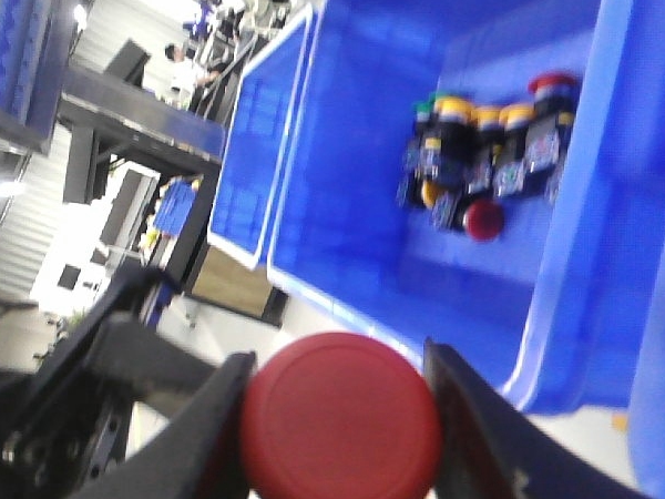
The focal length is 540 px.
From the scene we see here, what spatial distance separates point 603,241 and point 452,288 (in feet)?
1.078

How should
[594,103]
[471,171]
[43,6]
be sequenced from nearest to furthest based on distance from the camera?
[594,103] < [471,171] < [43,6]

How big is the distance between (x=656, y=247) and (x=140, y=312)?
0.719 ft

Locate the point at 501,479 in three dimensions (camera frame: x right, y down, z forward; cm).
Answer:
(2.1, 2.9, 6.9)

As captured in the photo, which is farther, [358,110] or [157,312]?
[358,110]

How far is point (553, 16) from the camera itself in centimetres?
49.3

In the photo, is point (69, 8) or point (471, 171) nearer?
point (471, 171)

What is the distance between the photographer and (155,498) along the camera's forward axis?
66 mm

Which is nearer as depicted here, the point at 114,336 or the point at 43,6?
the point at 114,336

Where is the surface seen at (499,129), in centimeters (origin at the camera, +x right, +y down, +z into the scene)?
(15.4, -11.1, 50.5)

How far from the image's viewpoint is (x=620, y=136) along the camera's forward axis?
0.220 m

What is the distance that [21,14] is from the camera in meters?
0.812

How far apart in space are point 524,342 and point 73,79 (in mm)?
952

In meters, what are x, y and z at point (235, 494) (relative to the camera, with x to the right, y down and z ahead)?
(-0.016, 0.040, 0.091)

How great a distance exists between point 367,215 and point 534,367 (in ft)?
1.388

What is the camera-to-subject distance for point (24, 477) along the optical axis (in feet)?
0.534

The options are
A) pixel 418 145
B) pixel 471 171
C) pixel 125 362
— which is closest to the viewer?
pixel 125 362

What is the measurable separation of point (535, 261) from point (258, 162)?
68.4cm

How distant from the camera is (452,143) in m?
0.519

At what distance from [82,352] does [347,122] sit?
0.479 meters

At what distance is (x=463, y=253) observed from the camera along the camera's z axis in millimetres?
547

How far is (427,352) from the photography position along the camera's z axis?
0.361 feet

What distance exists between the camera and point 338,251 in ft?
2.066
